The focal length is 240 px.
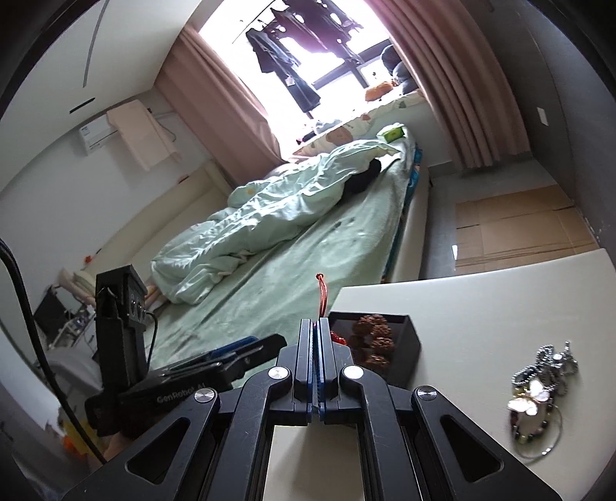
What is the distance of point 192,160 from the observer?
2.235m

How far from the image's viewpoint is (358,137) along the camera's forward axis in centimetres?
155.1

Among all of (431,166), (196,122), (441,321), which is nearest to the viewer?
(441,321)

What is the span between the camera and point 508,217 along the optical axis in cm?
80.3

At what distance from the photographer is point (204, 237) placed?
1.267 meters

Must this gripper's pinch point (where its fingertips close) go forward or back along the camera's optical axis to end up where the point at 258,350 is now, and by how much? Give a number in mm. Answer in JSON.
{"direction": "forward", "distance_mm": 36}

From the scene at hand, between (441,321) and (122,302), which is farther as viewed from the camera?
(441,321)

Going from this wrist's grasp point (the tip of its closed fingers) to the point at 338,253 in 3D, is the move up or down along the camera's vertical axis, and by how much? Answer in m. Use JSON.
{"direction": "up", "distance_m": 0.062}

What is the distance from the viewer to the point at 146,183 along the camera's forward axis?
1.853 m

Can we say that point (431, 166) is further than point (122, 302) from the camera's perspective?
Yes

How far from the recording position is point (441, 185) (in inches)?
53.76

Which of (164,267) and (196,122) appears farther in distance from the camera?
(196,122)

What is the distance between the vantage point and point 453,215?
1.075 metres

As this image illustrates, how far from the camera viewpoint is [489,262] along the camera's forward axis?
0.730m

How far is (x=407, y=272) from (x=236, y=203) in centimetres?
127.5

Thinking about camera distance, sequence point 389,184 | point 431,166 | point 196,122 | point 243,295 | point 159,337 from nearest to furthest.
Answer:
point 243,295, point 389,184, point 159,337, point 431,166, point 196,122

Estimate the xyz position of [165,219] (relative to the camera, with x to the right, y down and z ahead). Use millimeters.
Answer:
(-1419, -447, 1973)

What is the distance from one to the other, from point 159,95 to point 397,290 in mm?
3226

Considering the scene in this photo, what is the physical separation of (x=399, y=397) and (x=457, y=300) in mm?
230

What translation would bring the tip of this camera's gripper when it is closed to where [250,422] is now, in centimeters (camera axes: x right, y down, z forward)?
(-1.9, 0.9, -7.2)

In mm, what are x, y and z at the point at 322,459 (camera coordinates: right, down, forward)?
(12, 202, 185)

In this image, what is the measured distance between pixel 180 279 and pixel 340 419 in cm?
126.4

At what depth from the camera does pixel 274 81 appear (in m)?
2.037

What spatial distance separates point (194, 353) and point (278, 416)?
565 millimetres

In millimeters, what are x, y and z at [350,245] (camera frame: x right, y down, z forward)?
(89, -45, 533)

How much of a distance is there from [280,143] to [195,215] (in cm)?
111.6

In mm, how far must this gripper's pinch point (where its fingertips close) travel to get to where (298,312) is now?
299
